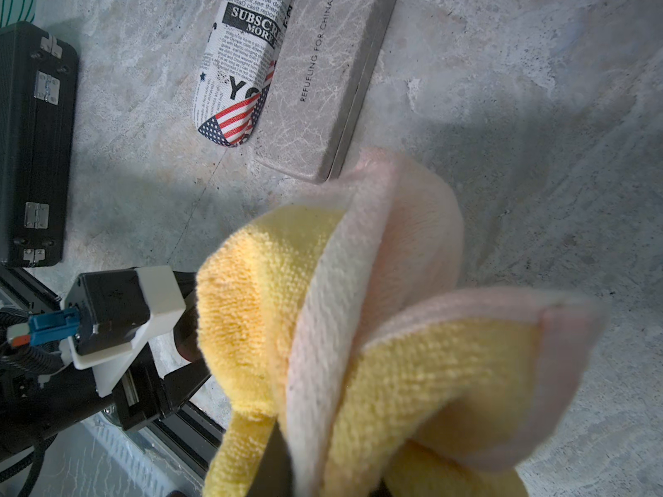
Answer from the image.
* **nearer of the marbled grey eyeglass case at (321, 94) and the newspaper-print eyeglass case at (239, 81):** the marbled grey eyeglass case
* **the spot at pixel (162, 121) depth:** 32.0 centimeters
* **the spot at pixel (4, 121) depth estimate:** 34.2 centimeters
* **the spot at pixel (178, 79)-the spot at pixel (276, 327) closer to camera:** the spot at pixel (276, 327)
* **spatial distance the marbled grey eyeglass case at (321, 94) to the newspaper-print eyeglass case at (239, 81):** 8.7 centimeters
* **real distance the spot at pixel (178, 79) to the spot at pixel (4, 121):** 26.2 centimeters
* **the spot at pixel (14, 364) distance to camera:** 16.4 centimeters
